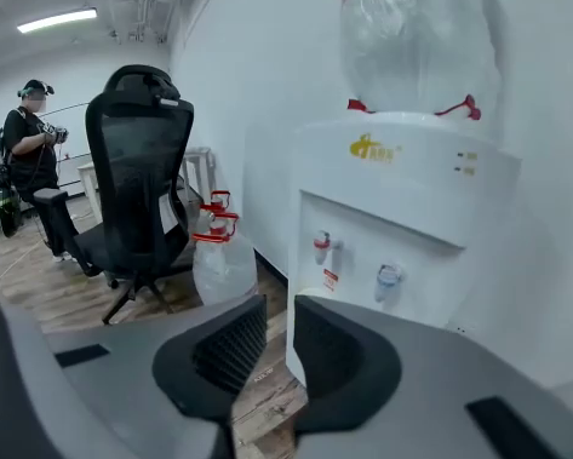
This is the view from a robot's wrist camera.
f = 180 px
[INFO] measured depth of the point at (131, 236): 529 millimetres.
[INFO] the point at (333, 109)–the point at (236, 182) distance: 693 millimetres.
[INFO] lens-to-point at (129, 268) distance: 555 millimetres.
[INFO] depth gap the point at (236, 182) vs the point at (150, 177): 436 millimetres.
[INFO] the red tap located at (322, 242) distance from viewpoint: 259 millimetres.
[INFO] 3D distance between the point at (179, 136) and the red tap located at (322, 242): 722 millimetres.
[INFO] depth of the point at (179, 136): 620 millimetres.
